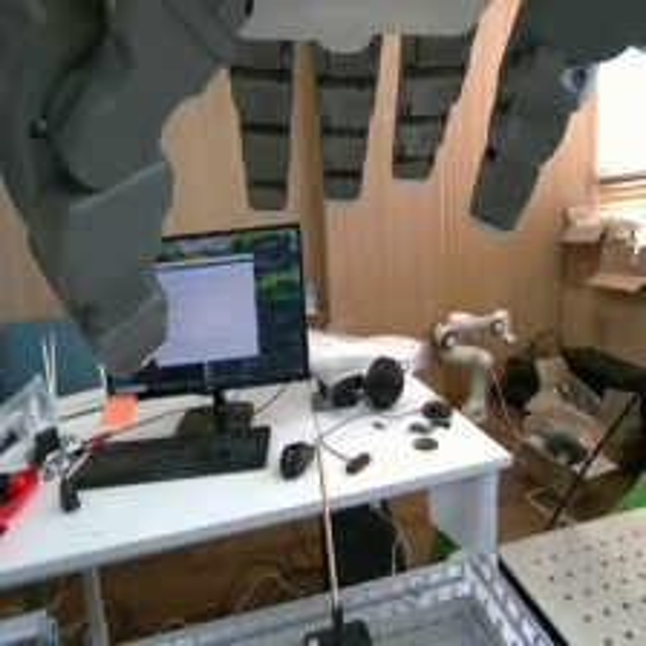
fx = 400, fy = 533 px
<question>Roughly how far is the spot at column 209, row 281 from the spot at column 206, row 304 in the actual scene in m?</question>
<answer>roughly 0.05 m</answer>
<question>Roughly how far is the spot at column 465, row 223 from the spot at column 134, row 569 in the actual scene in m?</question>
<answer>roughly 2.65 m</answer>
<question>Roughly how far is the spot at column 612, row 258 from the spot at column 526, row 255 in the actual scene in m?</question>
<answer>roughly 0.58 m</answer>
<question>When you look at this photo, can you tell me which of the two, the spot at column 206, row 304 or the spot at column 526, row 255, is positioned farther away from the camera that took it?</question>
<answer>The spot at column 526, row 255 is further.</answer>
<question>Depth of the spot at column 480, row 462 from the viewer in m?</question>
<answer>The spot at column 480, row 462 sits about 0.84 m away.</answer>
